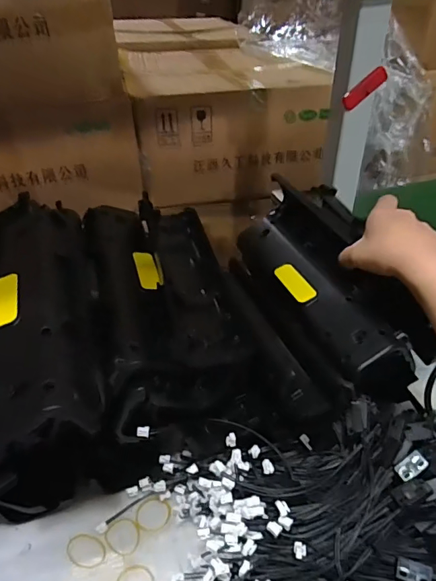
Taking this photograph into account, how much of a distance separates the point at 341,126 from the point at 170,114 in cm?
50.1

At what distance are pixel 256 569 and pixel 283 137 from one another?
929 mm

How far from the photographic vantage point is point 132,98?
0.93 meters

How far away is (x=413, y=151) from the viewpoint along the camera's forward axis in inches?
47.68

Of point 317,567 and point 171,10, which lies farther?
point 171,10

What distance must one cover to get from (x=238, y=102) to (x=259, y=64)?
1.171 ft

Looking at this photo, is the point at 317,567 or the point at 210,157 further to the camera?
the point at 210,157

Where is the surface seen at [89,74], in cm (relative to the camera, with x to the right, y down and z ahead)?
(-24.3, -41.0, 86.9)

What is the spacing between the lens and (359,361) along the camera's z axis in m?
0.41

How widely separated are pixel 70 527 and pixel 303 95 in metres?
0.94

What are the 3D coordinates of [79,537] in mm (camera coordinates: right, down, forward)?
(-117, 209, 388)

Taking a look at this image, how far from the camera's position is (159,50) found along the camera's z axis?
135.5 centimetres

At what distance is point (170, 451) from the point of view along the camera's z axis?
1.452ft

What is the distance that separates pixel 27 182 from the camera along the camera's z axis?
3.140ft

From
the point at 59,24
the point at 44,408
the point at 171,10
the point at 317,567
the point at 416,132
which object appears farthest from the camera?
the point at 171,10

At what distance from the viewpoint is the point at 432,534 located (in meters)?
0.35

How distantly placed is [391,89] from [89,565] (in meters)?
1.17

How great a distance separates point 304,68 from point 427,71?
0.981ft

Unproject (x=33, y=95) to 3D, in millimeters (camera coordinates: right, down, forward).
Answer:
(-345, -365, 859)

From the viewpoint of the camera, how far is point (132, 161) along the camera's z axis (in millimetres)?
1008

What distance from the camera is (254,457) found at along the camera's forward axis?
403mm

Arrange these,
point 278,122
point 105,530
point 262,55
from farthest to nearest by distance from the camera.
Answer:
point 262,55 > point 278,122 > point 105,530

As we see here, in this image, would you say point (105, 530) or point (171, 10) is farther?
point (171, 10)
